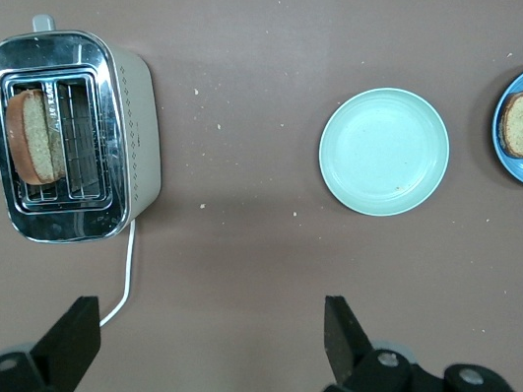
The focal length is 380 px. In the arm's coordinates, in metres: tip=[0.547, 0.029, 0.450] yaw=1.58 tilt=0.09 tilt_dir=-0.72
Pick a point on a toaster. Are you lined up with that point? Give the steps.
Toaster: pixel (95, 84)
Where the gripper would land: (247, 155)
Offset right in the picture ≈ -0.164 m
Offset up in the picture ≈ 0.110 m
Picture right, in the arm's axes = (cos(yaw), sin(yaw)) = (cos(1.58), sin(1.58)) = (-0.009, 1.000)
Picture up, in the arm's axes = (-sin(yaw), cos(yaw)) = (-1.000, -0.009)
Move = offset right * picture right + offset up * picture up = -0.164 * (-0.009, 1.000) + 0.110 * (-1.000, -0.009) = (-0.109, -0.165) m
Goal = tip + move = (0.547, 0.029) + (-0.109, -0.165) = (0.438, -0.136) m
Length of the move = sqrt((-0.109)^2 + (-0.165)^2) = 0.198 m
Lined up (within 0.02 m)? 0.198 >= 0.02, so no
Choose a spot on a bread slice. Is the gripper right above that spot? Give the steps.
Bread slice: pixel (33, 141)
Where the gripper would land: (247, 155)
Offset right in the picture ≈ -0.220 m
Offset up in the picture ≈ 0.050 m
Picture right, in the arm's axes = (cos(yaw), sin(yaw)) = (cos(1.58), sin(1.58)) = (-0.009, 1.000)
Picture up, in the arm's axes = (-sin(yaw), cos(yaw)) = (-1.000, -0.009)
Move = offset right * picture right + offset up * picture up = -0.220 * (-0.009, 1.000) + 0.050 * (-1.000, -0.009) = (-0.048, -0.220) m
Goal = tip + move = (0.547, 0.029) + (-0.048, -0.220) = (0.499, -0.191) m
Length of the move = sqrt((-0.048)^2 + (-0.220)^2) = 0.225 m
Lined up (within 0.02 m)? 0.225 >= 0.02, so no
